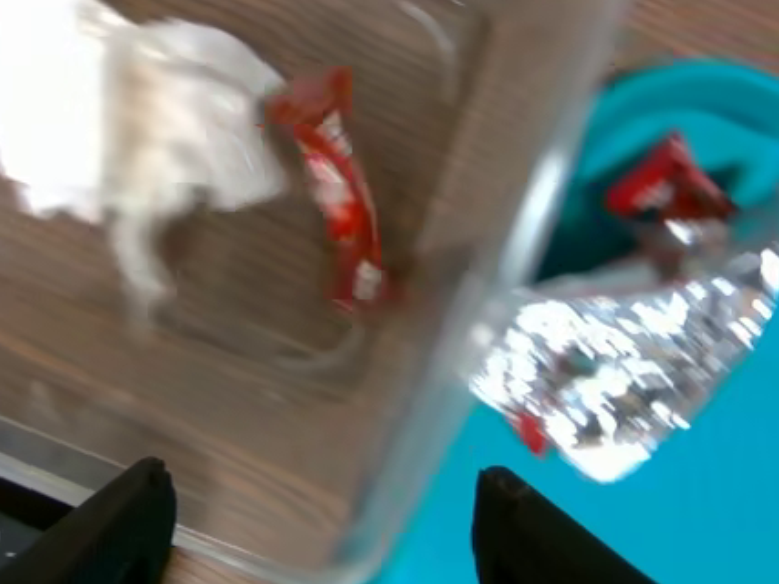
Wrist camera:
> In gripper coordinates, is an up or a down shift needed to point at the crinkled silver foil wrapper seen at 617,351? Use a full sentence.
In the gripper's own frame, the vertical direction toward the crinkled silver foil wrapper seen at 617,351 is down.
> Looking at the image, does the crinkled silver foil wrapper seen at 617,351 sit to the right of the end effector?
yes
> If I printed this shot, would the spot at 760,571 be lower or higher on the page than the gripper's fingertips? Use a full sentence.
In the shot, the spot at 760,571 appears lower than the gripper's fingertips.
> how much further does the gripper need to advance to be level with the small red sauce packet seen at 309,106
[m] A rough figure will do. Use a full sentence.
Looking down the gripper's axis, the fingertips are behind the small red sauce packet seen at 309,106 by 0.16 meters.
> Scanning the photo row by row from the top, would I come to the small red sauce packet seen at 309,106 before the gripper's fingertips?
Yes.
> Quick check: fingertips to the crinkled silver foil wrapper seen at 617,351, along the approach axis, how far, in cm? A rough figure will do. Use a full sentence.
The forward offset of the crinkled silver foil wrapper seen at 617,351 from the gripper's fingertips along the tool axis is 9 centimeters.
